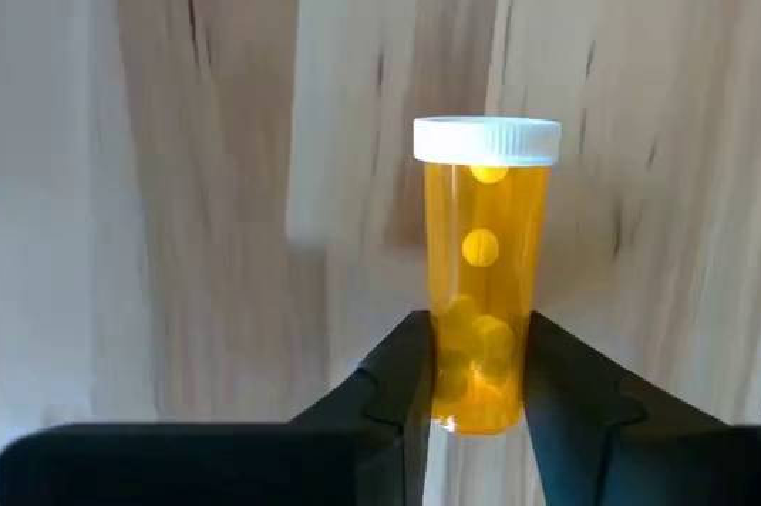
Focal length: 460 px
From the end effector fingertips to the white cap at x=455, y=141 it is 0.048 metres.
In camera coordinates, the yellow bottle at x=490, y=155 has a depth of 0.082 metres.
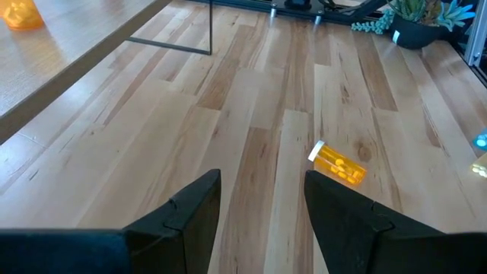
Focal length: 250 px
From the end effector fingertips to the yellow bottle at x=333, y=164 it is 0.206 metres.
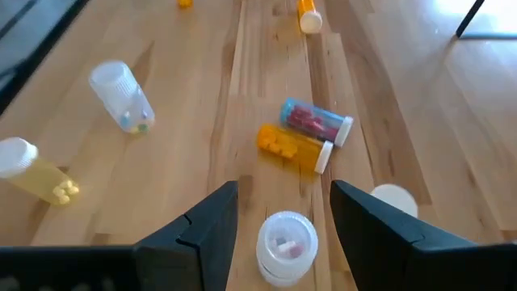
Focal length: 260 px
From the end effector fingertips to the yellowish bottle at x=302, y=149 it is 0.111 metres.
